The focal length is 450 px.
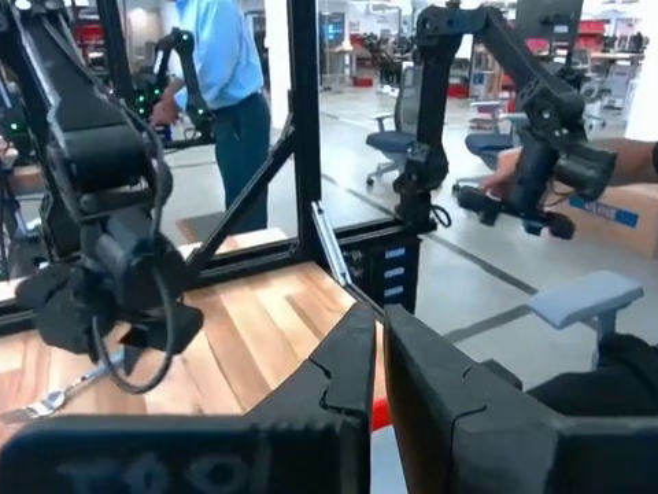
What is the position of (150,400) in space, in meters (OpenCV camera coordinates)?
(-0.201, 0.172, 0.503)

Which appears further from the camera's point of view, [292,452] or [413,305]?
[413,305]

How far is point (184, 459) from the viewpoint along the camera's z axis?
36mm

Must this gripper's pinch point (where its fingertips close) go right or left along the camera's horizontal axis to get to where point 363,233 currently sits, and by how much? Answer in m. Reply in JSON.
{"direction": "right", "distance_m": 0.055}

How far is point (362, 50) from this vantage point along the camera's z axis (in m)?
5.042

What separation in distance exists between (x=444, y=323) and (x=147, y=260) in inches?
73.40

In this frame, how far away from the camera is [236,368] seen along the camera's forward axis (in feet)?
1.803

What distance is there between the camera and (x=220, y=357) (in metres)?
0.570

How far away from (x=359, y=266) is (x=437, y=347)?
772 millimetres

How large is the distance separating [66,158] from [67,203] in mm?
38

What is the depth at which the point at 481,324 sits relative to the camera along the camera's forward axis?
204.4cm

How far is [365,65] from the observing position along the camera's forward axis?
5.114 m

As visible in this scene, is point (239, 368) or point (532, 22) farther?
point (532, 22)

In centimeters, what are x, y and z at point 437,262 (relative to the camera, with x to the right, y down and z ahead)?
(64.6, 9.4, 261.3)

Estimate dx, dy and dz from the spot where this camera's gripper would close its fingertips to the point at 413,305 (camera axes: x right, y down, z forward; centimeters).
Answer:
(16.5, 10.3, 82.3)

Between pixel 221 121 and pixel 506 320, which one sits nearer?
pixel 221 121

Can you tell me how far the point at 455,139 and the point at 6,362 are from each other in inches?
159.68

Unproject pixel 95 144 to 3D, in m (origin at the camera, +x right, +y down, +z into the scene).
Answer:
(-0.198, -0.087, 0.382)

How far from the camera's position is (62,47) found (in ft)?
1.401

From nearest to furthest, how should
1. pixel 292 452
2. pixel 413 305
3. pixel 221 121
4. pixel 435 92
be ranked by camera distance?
1. pixel 292 452
2. pixel 435 92
3. pixel 413 305
4. pixel 221 121

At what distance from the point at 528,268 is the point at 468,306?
1.988 ft

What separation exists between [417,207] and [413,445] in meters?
0.828

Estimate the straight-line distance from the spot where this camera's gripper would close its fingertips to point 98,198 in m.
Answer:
0.357

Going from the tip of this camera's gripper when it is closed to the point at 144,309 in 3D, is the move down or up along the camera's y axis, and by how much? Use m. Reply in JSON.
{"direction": "down", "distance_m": 0.034}

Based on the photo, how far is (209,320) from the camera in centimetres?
64.6

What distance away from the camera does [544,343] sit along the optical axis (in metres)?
1.903

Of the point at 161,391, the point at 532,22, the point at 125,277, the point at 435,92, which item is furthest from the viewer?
the point at 532,22
